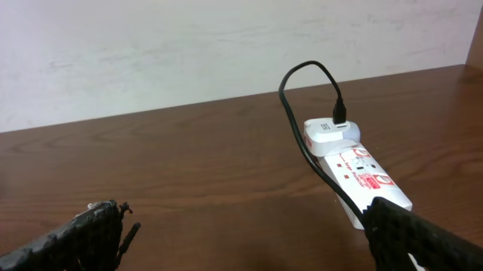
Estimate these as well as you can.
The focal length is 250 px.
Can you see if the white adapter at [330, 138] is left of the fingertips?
No

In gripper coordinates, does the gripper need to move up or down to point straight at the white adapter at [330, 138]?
Down

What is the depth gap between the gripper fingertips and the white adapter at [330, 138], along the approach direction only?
About 223 millimeters

